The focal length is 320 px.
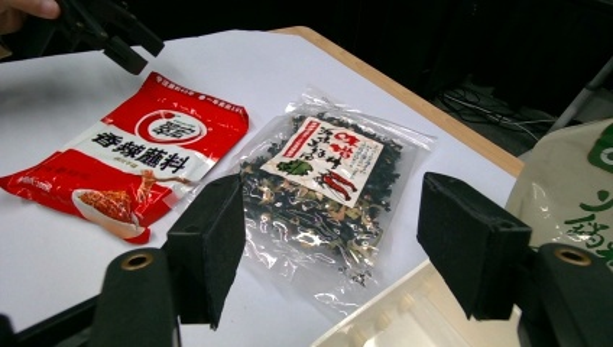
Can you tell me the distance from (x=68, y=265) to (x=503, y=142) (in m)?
1.821

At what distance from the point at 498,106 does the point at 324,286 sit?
202.4 centimetres

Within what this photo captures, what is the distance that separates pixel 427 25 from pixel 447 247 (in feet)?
5.264

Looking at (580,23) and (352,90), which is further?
(580,23)

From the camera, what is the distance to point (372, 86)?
1.673 ft

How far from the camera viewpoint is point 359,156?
1.152 ft

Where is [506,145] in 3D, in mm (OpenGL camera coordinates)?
(1015, 143, -1580)

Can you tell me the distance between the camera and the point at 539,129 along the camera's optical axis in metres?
1.705

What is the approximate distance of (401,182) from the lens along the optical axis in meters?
0.333

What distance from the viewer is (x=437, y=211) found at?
0.089 metres

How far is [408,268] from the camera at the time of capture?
28.1 cm

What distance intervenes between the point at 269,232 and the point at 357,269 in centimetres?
8.0

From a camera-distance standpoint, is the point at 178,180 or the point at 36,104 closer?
the point at 178,180

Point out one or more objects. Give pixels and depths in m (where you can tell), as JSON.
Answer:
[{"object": "clear bag", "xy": [326, 188]}, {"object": "packet", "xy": [579, 195], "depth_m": 0.217}]

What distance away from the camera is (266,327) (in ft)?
0.764

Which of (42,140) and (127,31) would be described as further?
(127,31)

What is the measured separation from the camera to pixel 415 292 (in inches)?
9.81

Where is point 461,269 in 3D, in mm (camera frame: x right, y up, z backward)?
(39, -24, -78)
